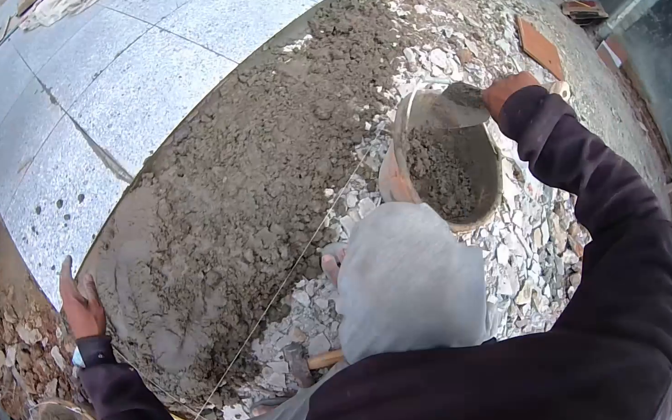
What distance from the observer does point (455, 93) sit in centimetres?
40.1

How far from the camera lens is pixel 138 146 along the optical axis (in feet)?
1.754

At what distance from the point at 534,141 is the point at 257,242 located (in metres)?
0.507

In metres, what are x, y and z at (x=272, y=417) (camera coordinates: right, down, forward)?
(-0.093, 0.317, 0.335)

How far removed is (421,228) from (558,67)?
75.25 inches

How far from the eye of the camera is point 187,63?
2.022 feet

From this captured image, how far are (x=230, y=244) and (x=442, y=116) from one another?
0.479 m

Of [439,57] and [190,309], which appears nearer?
[190,309]

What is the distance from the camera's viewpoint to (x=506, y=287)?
0.728 meters

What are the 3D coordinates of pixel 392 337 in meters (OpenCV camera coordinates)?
(0.061, 0.136, 0.277)

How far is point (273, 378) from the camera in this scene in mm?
551

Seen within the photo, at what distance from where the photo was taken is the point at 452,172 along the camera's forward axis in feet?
2.179

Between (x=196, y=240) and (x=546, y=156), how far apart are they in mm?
594

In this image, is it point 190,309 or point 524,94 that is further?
point 190,309

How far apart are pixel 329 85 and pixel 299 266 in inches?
20.11

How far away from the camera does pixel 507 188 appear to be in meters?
0.836

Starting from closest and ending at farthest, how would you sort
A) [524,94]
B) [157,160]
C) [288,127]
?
1. [524,94]
2. [157,160]
3. [288,127]

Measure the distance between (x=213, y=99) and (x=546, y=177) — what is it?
717 mm

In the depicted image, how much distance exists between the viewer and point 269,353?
559 millimetres

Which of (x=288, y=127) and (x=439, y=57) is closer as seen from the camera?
(x=288, y=127)

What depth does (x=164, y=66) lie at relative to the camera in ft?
1.978

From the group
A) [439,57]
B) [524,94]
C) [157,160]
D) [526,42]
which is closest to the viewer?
[524,94]

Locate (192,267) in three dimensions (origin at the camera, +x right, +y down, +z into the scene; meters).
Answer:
(-0.285, 0.117, 0.504)
